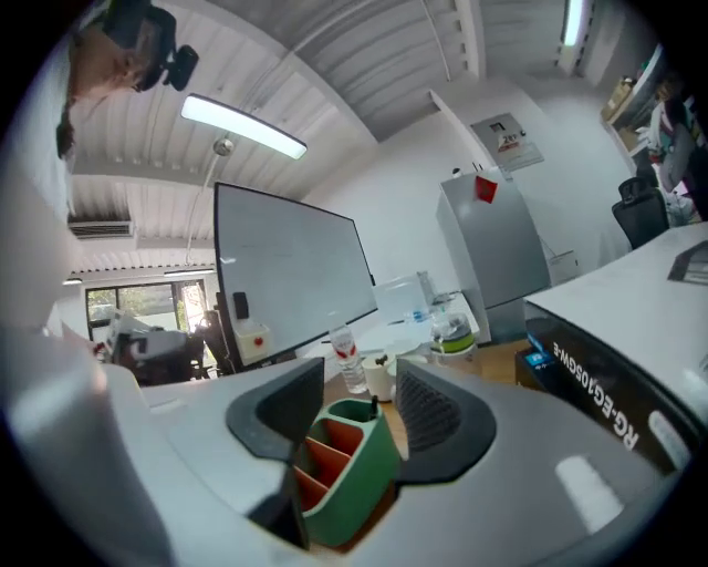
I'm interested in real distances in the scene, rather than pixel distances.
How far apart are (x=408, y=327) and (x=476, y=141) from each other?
1833mm

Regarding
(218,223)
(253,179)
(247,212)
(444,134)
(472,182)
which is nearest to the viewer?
(218,223)

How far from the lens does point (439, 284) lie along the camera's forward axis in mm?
1552

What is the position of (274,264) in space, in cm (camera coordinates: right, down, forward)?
(-43.8, -8.0, 83.2)

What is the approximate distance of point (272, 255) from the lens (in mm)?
838

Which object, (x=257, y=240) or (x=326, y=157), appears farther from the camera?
(x=326, y=157)

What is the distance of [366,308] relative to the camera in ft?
4.516

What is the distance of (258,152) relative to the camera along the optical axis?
5.473 feet

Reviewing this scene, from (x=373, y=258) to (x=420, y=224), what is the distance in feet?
2.204

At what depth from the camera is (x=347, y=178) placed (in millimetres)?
2162

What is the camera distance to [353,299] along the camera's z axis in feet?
4.171

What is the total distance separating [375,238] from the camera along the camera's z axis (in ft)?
6.419

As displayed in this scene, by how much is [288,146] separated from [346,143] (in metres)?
0.949

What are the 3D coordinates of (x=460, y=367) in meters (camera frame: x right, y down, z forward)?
(0.147, 0.125, 0.198)

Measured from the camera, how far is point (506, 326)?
31.91 inches

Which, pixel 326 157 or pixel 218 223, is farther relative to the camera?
pixel 326 157

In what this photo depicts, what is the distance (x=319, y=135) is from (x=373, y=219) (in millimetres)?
1329
